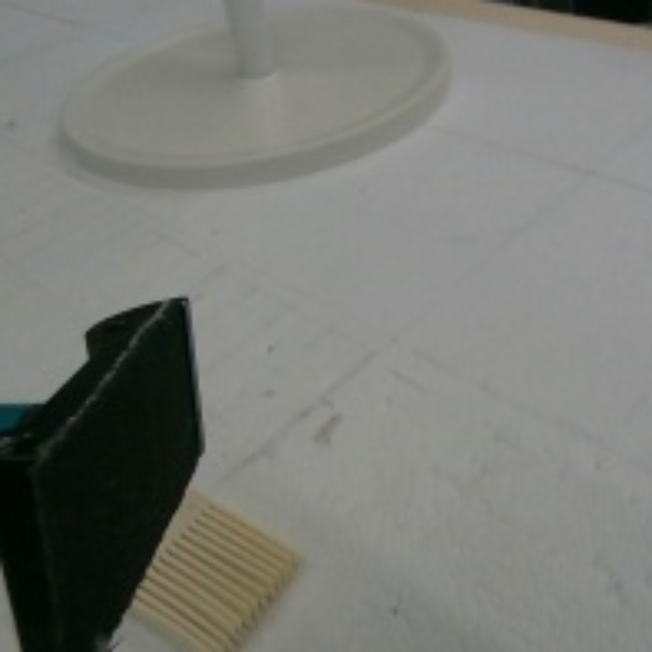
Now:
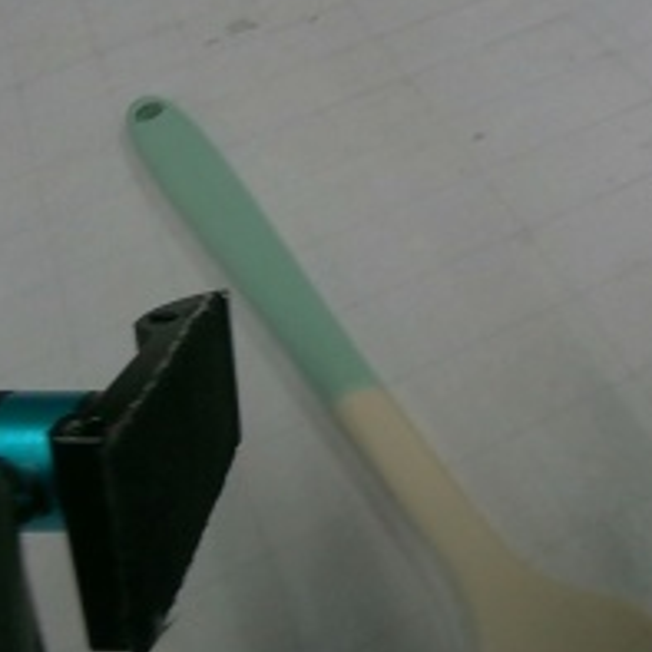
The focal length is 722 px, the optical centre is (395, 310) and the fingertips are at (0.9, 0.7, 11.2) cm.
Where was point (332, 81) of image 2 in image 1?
out of view
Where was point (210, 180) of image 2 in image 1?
out of view
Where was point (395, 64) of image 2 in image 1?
[25, 276]
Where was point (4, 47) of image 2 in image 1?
out of view
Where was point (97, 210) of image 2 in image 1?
out of view
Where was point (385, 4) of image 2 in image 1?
[16, 244]
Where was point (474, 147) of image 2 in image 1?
[81, 306]
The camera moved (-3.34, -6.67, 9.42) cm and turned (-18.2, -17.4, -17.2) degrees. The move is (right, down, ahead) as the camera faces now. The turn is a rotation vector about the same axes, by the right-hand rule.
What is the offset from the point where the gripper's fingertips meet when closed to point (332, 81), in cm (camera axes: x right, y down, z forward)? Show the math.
Match in image 1: out of view, so can't triangulate
Depth ≈ 18.2 cm
Right of the camera = (x - centre x) × depth / focal length = (332 - 395) × 18.2 / 722 = -1.6 cm
Down from the camera = (y - centre y) × depth / focal length = (81 - 310) × 18.2 / 722 = -5.8 cm
Offset = (right, down, depth) - fingertips = (-1.6, -5.8, 18.2) - (0.9, 0.7, 11.2) = (-2.5, -6.5, 7.0) cm
Would closing now pinch that exact spot? no
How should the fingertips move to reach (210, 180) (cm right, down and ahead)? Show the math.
Match in image 1: out of view, so can't triangulate
Depth ≈ 16.4 cm
Right of the camera = (x - centre x) × depth / focal length = (210 - 395) × 16.4 / 722 = -4.2 cm
Down from the camera = (y - centre y) × depth / focal length = (180 - 310) × 16.4 / 722 = -3.0 cm
Offset = (right, down, depth) - fingertips = (-4.2, -3.0, 16.4) - (0.9, 0.7, 11.2) = (-5.1, -3.7, 5.2) cm
Would closing now pinch that exact spot? no
